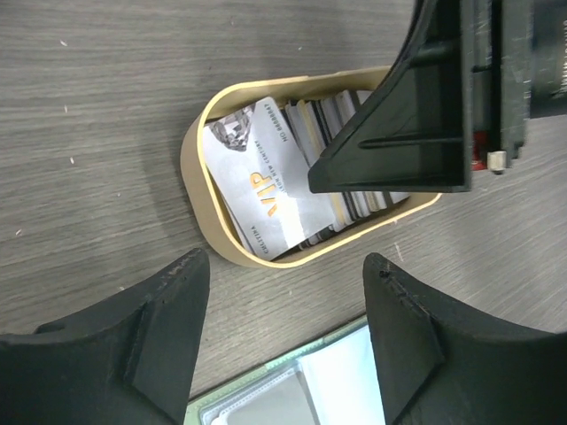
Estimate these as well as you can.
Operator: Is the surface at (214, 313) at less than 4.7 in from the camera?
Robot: no
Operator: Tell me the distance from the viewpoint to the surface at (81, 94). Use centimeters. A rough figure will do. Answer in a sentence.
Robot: From where the picture was taken, the surface at (81, 94) is about 20 cm away.
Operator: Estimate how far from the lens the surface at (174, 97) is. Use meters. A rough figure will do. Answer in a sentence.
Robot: In camera coordinates, the surface at (174, 97) has a depth of 0.23 m.
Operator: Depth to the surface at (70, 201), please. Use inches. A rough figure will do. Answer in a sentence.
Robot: The distance between the lens and the surface at (70, 201) is 8 in.
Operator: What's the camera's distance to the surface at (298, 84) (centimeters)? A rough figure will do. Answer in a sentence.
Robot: In this image, the depth of the surface at (298, 84) is roughly 23 cm.
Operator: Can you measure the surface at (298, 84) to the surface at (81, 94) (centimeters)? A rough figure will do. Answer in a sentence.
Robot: A straight line from the surface at (298, 84) to the surface at (81, 94) would be 12 cm long.
